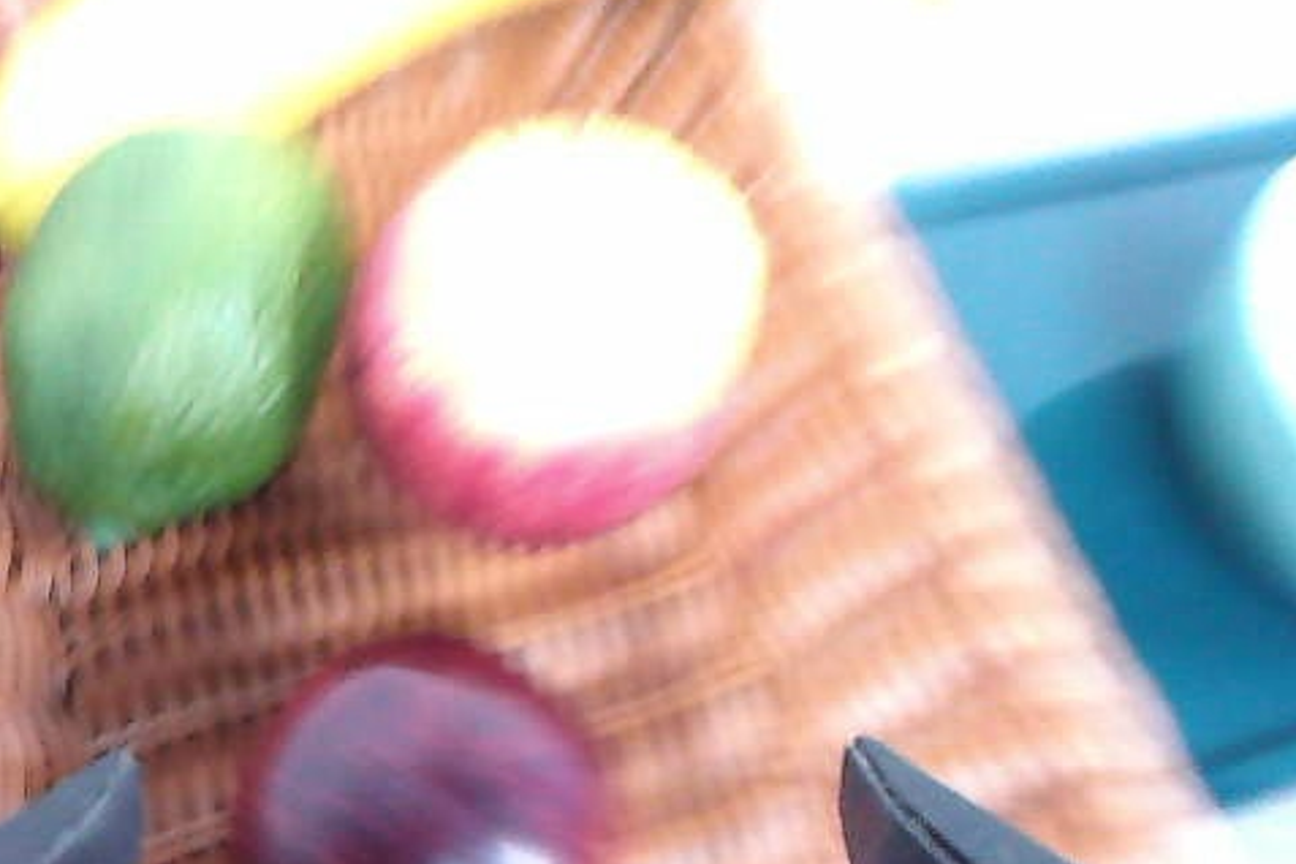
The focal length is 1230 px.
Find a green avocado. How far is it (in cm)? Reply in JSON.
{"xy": [183, 273], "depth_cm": 20.7}
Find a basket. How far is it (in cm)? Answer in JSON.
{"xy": [865, 571], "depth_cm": 22.5}
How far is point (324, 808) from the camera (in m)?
0.171
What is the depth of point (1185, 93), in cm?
34.4
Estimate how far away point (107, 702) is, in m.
0.228
